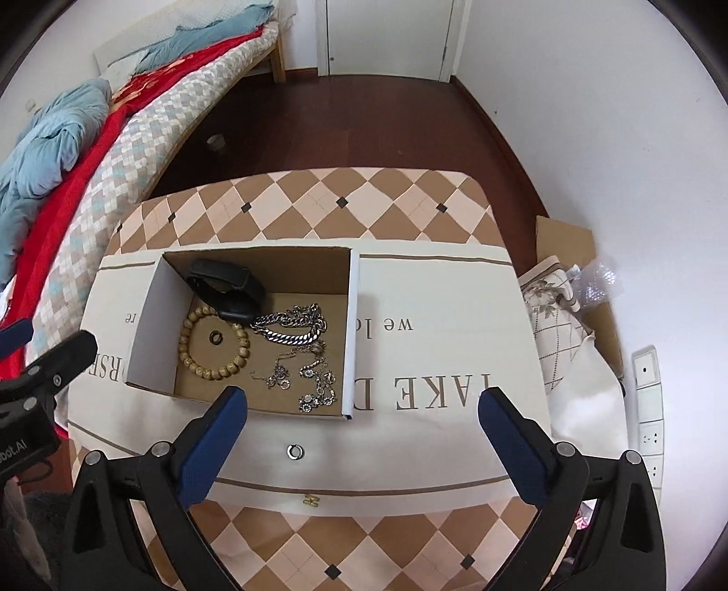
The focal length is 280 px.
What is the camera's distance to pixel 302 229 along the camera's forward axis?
30.0 cm

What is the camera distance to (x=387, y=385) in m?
0.235

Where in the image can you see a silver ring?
(295, 451)

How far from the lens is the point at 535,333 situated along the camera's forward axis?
531 mm

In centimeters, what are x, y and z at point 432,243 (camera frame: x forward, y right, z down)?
(29.8, 7.7, -7.3)

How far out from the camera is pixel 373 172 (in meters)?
0.343

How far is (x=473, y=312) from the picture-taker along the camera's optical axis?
0.266 m

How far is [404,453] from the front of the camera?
0.212 meters

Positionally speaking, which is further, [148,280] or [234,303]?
[148,280]

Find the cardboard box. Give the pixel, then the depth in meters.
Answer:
[353, 328], 0.180 meters

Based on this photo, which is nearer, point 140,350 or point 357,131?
point 140,350

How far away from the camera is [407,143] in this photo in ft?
3.585

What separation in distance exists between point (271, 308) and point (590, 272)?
754 millimetres

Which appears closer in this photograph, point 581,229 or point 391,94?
point 581,229

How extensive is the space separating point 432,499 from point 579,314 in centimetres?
69.7

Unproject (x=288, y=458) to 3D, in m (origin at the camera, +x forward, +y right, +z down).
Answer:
(0.206, -0.062, 0.126)

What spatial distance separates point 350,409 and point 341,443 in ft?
0.253

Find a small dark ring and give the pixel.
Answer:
(215,338)

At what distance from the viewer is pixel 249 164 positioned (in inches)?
40.09

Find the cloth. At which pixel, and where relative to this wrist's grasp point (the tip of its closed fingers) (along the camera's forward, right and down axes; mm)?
(455, 364), offset (115, 84, 14)

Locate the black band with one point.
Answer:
(228, 284)

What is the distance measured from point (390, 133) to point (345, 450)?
4.323ft
